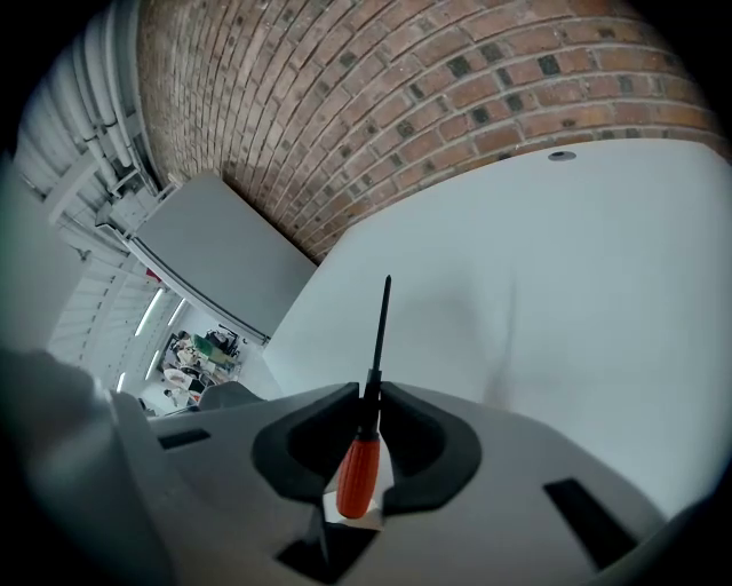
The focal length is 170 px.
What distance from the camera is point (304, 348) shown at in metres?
0.345

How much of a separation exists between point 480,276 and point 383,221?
0.388 meters

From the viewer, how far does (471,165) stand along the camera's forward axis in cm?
33.6

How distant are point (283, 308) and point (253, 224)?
18.51 inches

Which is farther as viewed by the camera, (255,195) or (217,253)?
(255,195)

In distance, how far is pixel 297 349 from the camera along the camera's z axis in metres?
0.361

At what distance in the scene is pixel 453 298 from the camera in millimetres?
188

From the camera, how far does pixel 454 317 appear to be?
17.3cm

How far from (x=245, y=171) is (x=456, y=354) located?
1073 mm

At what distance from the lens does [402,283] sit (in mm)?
267

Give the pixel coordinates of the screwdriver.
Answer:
(359,474)

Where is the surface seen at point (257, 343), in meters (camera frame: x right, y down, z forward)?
(-0.552, 0.232, 0.760)

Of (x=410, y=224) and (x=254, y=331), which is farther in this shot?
(x=254, y=331)

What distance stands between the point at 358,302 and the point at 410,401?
0.800ft

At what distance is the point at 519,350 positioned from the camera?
112mm

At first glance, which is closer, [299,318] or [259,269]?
[299,318]

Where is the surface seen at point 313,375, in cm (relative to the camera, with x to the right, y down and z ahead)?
(-9.3, 13.3, 27.0)

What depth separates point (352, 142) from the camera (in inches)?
15.92
